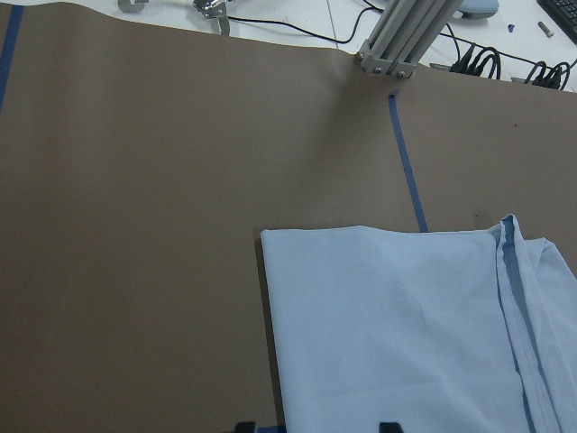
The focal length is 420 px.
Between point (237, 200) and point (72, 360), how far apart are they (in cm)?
18.1

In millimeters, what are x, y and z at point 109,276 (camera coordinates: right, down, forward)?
(-138, 44, 323)

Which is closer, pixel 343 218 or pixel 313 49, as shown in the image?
pixel 343 218

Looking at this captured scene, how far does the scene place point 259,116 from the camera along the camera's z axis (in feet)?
1.424

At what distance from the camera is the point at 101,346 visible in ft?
0.986

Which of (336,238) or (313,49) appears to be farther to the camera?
(313,49)

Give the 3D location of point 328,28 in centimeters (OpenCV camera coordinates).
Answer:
(6.6, -31.6, 69.4)

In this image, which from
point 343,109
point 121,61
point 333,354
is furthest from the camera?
point 343,109

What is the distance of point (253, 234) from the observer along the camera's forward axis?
0.375 metres

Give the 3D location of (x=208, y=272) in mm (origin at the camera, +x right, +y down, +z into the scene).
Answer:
(-66, 45, 347)

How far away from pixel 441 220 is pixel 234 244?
0.738 ft

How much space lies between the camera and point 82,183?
0.349 metres

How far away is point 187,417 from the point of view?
0.297 metres

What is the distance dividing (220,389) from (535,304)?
329 mm

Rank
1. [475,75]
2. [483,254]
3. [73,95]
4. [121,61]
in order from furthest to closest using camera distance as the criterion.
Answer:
[475,75] → [483,254] → [121,61] → [73,95]

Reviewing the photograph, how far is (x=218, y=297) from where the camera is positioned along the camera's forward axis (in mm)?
341

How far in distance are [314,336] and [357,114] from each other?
0.850ft

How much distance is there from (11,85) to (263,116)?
229 millimetres

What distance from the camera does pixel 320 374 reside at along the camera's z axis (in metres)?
0.337

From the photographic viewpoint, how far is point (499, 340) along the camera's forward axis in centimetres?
40.0

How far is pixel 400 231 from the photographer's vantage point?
1.390ft

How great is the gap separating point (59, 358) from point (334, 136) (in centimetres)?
32.3

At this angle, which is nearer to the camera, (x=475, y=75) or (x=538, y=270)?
(x=538, y=270)
